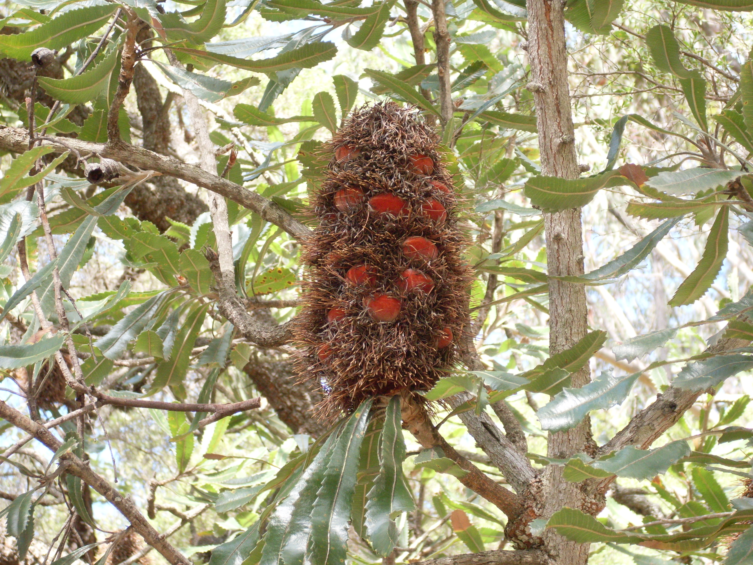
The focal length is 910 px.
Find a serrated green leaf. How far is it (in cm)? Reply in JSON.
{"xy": [388, 484], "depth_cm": 42.7}
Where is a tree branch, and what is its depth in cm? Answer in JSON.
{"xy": [474, 474], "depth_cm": 47.1}
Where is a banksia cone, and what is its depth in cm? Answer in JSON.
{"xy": [382, 263], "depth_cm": 45.5}
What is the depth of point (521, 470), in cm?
49.8
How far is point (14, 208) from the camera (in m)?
0.513
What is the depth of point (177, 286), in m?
0.625
